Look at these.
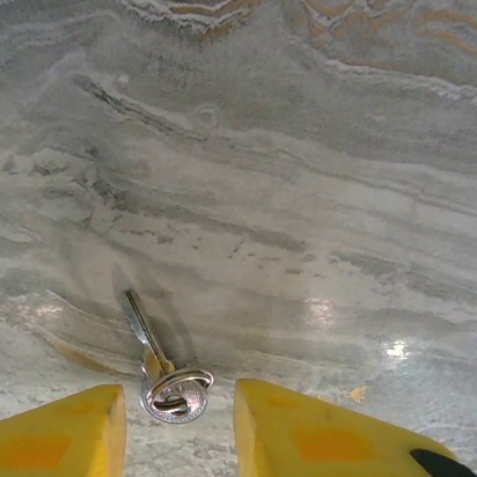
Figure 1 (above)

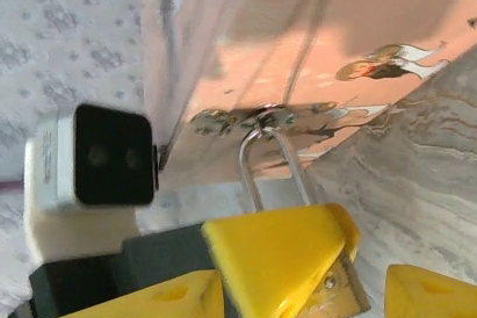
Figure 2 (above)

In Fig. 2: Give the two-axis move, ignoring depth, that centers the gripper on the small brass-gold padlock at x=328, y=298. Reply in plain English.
Adjust 0.7 cm to the right and 3.4 cm down.
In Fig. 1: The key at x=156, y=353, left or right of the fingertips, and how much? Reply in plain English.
Maybe 0.6 cm to the left.
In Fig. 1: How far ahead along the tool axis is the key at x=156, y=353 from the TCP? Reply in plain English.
I'd say 1.0 cm.
